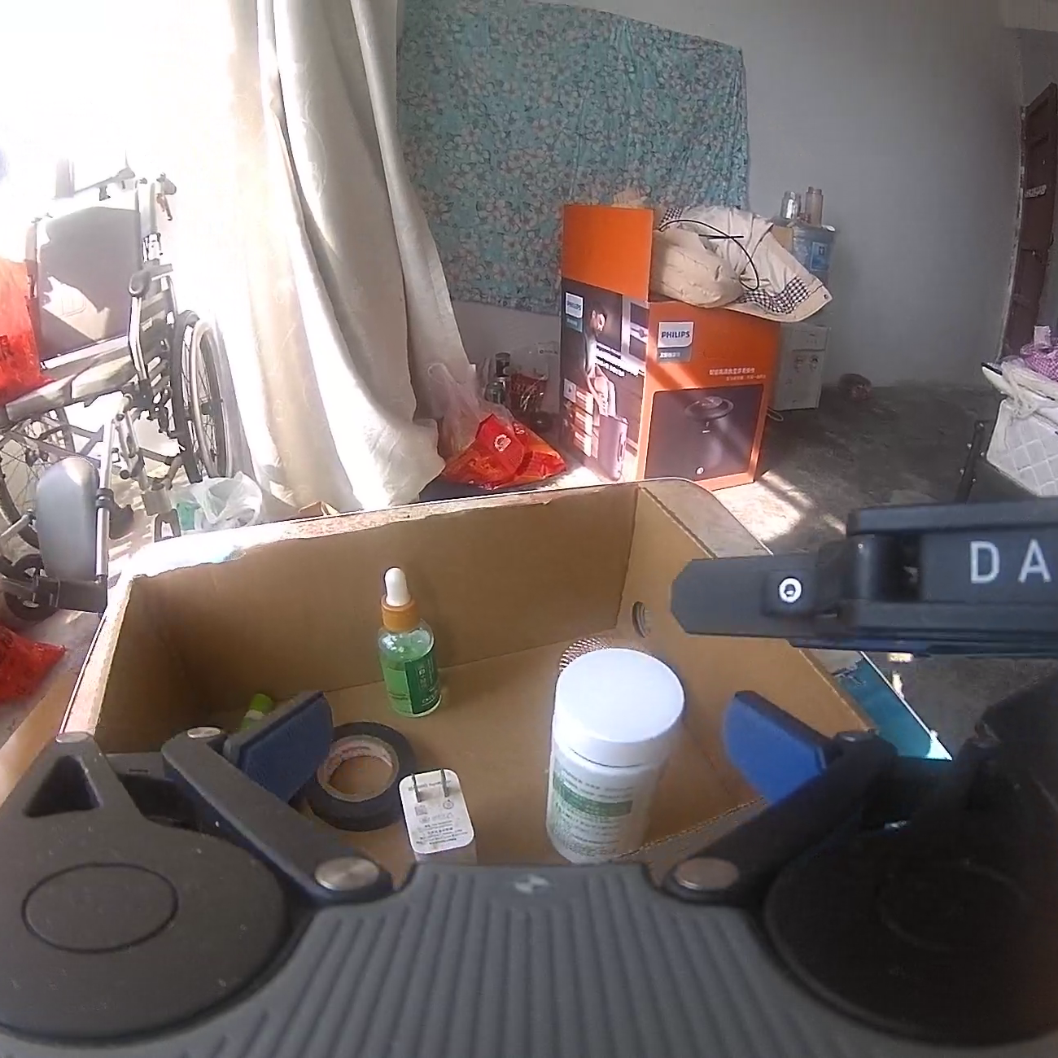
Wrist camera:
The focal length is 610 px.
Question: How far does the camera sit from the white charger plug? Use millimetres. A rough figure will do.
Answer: About 264 millimeters from the camera.

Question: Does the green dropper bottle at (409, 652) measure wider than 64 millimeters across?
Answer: no

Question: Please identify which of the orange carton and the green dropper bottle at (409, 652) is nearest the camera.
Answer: The green dropper bottle is in front.

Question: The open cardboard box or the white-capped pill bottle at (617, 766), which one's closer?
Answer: It looks like the white-capped pill bottle is nearer.

